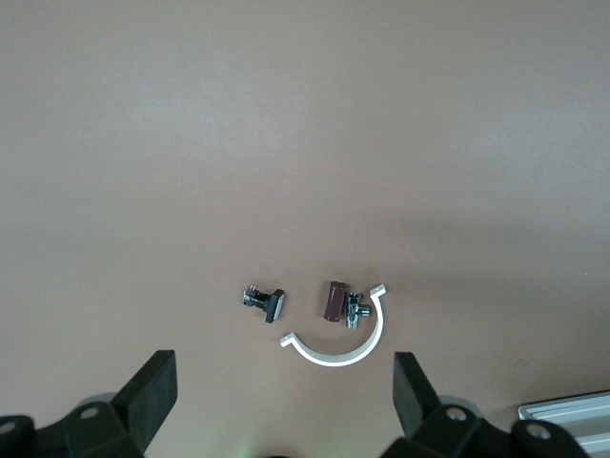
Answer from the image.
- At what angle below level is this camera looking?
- 79°.
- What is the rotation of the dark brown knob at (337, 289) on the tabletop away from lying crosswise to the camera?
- 77°.
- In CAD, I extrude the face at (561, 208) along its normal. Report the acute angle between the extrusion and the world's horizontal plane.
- 90°.
